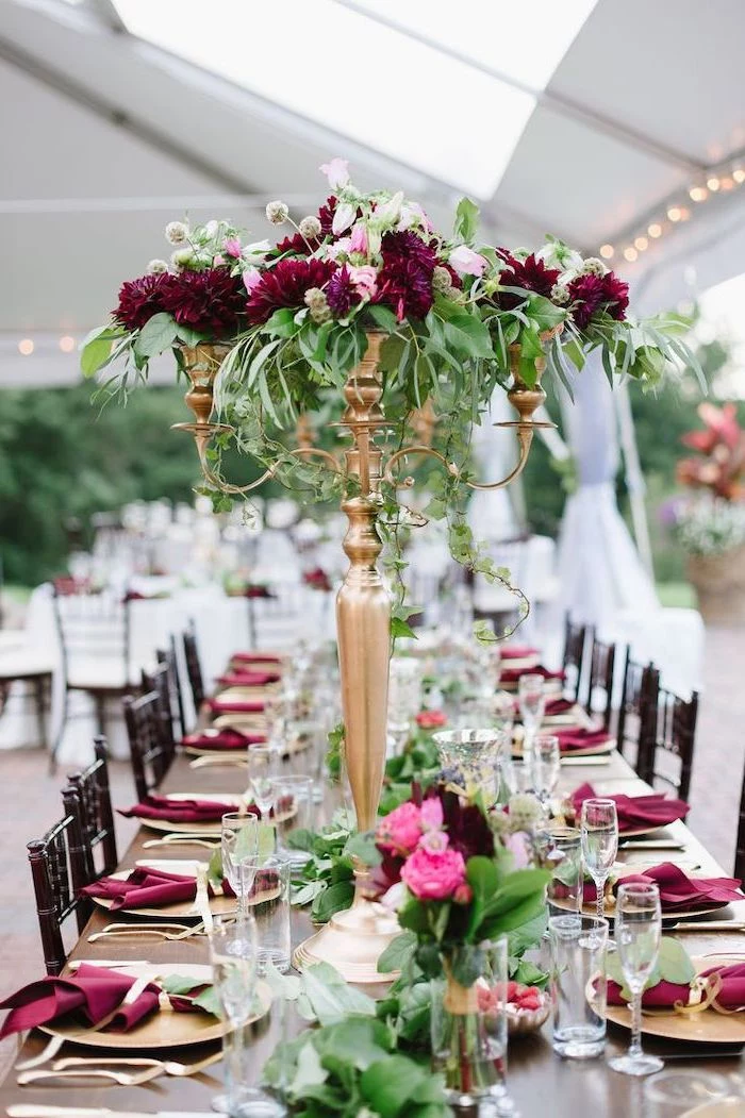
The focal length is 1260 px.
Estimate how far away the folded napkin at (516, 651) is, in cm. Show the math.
Endpoints: (499, 655), (539, 652)
Real span ≈ 15.0 cm
Span in the image = √((539 − 499)² + (655 − 652)²) = 40 px
Distance = focal length × real span ÷ span in the image = 1260 × 15.0 ÷ 40 = 472.5 cm
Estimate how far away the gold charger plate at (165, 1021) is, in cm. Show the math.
Endpoints: (41, 1028), (271, 993)
Real span ≈ 29.3 cm
Span in the image = √((271 − 41)² + (1028 − 993)²) = 233 px
Distance = focal length × real span ÷ span in the image = 1260 × 29.3 ÷ 233 = 158.4 cm
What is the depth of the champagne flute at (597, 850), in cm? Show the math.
Endpoints: (599, 798), (599, 916)
Real span ≈ 17.8 cm
Span in the image = 916 − 798 = 118 px
Distance = focal length × real span ÷ span in the image = 1260 × 17.8 ÷ 118 = 190.1 cm
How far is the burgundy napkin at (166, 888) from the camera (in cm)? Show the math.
Endpoints: (83, 894), (227, 880)
Real span ≈ 24.2 cm
Span in the image = √((227 − 83)² + (894 − 880)²) = 145 px
Distance = focal length × real span ÷ span in the image = 1260 × 24.2 ÷ 145 = 210.3 cm
